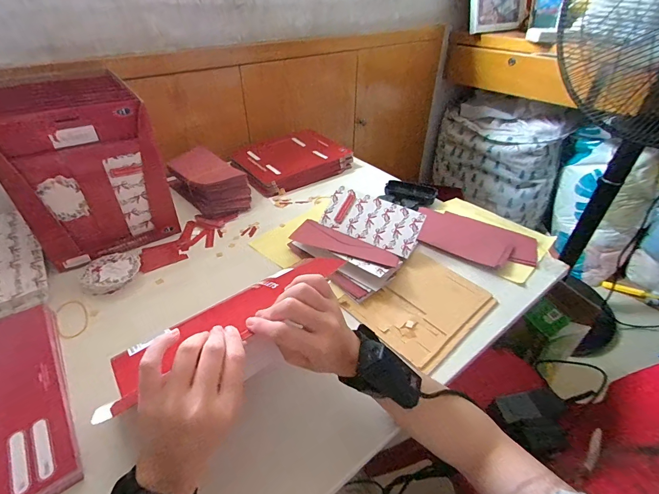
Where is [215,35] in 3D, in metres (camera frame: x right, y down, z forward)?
(-0.261, -0.484, 0.778)

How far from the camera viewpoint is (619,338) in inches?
44.62

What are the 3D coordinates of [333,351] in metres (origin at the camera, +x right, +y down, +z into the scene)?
(0.004, 0.094, 0.305)

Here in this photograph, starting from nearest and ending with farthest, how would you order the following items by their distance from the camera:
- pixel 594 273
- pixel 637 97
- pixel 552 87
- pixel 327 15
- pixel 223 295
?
pixel 223 295 < pixel 637 97 < pixel 327 15 < pixel 552 87 < pixel 594 273

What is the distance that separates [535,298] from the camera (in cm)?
55.1

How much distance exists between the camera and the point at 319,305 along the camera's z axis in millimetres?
304

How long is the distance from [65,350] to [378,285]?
17.02 inches

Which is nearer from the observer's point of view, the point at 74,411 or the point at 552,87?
the point at 74,411

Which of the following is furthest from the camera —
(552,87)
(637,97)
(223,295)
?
(552,87)

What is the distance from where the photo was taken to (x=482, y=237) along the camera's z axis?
64.6cm

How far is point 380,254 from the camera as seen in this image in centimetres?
56.5

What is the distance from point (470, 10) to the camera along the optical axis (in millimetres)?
1197

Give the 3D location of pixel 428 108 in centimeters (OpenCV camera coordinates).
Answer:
(41.6, -58.1, 142.6)

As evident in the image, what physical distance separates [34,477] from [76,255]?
336 millimetres

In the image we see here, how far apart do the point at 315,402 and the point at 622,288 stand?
1.42 meters

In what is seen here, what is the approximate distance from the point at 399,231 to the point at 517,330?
41.6 centimetres

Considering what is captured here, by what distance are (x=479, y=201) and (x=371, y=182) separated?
0.86 meters

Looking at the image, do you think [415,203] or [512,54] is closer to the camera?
[415,203]

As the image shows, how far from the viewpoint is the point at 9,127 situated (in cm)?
43.8

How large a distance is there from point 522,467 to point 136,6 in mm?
953

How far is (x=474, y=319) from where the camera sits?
49.9cm

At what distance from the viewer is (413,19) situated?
1.16m

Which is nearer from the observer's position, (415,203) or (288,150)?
(415,203)
